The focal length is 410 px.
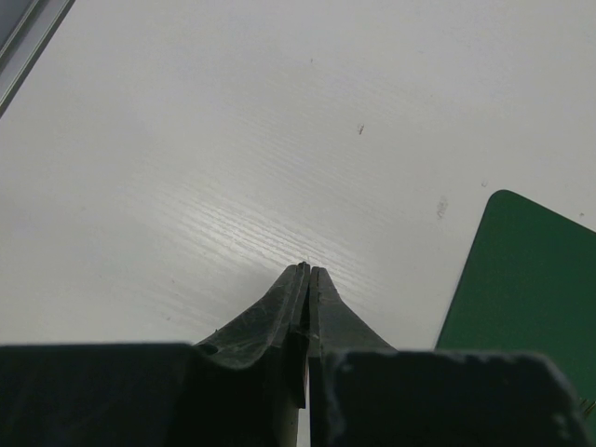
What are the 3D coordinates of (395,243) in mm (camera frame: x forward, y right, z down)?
(255, 62, 13)

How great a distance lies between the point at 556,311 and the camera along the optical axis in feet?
0.84

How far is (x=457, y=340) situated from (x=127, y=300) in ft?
0.66

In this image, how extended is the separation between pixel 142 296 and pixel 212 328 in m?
0.04

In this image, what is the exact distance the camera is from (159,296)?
0.24 metres

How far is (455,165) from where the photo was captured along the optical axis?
0.27m

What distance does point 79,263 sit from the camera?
0.782 feet

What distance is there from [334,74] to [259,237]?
12.0cm

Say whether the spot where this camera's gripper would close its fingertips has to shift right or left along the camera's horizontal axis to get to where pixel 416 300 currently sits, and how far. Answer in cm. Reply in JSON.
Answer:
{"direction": "right", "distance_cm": 7.1}

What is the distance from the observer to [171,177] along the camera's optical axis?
250 millimetres

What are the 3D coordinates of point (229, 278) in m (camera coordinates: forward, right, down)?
(0.244, -0.041, 0.033)

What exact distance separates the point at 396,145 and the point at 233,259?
128 millimetres

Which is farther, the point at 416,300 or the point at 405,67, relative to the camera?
the point at 405,67

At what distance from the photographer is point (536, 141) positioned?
27.4 cm

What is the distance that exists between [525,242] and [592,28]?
178 mm

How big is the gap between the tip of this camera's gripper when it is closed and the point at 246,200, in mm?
113

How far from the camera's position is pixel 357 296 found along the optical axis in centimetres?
24.8

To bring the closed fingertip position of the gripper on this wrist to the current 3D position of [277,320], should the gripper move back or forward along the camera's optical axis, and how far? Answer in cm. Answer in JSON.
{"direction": "back", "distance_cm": 5.7}

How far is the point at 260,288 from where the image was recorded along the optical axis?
24.4 centimetres

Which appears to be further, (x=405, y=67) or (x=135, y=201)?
(x=405, y=67)

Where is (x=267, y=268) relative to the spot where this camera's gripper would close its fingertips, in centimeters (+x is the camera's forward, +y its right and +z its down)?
(9.7, -2.3, 0.9)

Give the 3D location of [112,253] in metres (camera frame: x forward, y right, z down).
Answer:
(0.241, -0.108, 0.018)

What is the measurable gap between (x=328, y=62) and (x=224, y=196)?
0.11m

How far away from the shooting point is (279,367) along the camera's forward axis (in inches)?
2.82

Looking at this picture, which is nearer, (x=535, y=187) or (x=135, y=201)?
(x=135, y=201)
